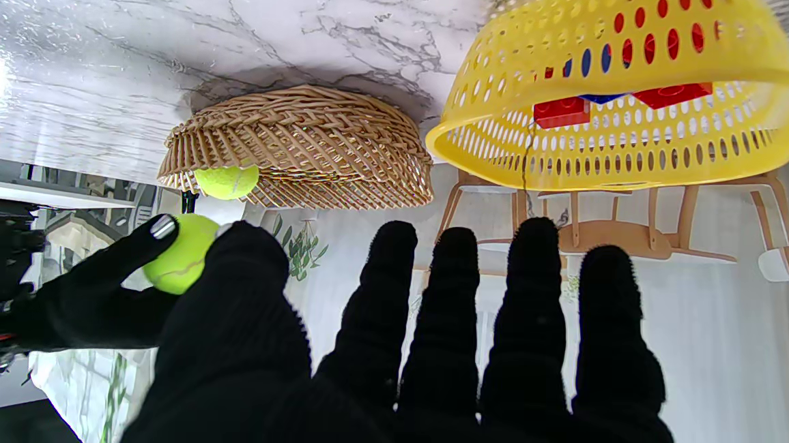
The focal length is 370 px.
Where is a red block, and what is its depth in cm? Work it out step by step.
Location: (565, 111)
Endpoints: (533, 116), (589, 108)
Size in the image = sqrt((589 - 533)^2 + (116 - 108)^2) = 57 px
Physical size ≈ 3.4 cm
Distance = focal length * physical size / size in the image = 370 * 3.4 / 57 = 22.1 cm
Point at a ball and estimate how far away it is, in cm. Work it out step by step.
Location: (174, 270)
Endpoints: (160, 289), (204, 217)
Size in the image = sqrt((204 - 160)^2 + (289 - 217)^2) = 84 px
Physical size ≈ 6.2 cm
Distance = focal length * physical size / size in the image = 370 * 6.2 / 84 = 27.3 cm
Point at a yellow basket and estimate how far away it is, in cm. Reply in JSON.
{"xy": [720, 137], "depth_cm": 22.4}
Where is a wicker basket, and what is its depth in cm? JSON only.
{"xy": [329, 142], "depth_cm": 27.2}
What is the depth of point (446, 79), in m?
0.271
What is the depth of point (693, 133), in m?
0.237
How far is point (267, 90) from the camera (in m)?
0.310
